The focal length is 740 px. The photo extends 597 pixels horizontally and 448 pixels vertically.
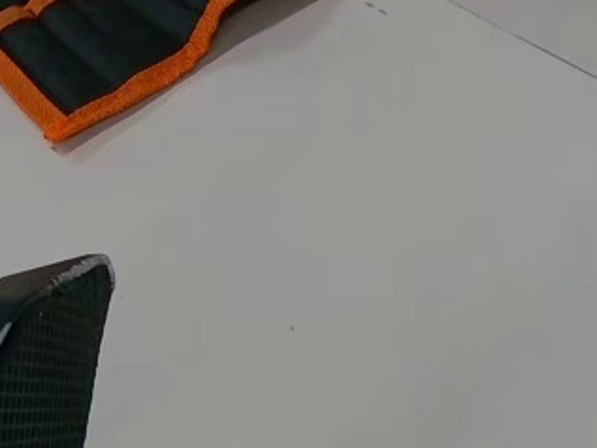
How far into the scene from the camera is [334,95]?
254 millimetres

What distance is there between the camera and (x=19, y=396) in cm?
6.9

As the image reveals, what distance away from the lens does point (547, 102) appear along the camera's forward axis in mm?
245

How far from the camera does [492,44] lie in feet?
0.871

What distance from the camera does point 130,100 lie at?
0.846 feet

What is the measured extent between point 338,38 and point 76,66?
9.5cm

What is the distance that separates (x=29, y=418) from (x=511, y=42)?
23.4cm

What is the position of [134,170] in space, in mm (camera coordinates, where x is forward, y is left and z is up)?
(240, 53, 17)

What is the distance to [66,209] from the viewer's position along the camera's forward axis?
0.758ft

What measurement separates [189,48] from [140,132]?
0.133 feet

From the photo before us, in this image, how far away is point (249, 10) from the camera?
28.8 cm

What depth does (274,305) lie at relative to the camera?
0.197 metres

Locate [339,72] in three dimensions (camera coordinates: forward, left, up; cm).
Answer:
(26.1, -1.4, 5.3)

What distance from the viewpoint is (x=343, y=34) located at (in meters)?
0.274

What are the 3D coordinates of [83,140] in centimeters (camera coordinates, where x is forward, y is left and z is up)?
(25.1, 7.3, 2.8)
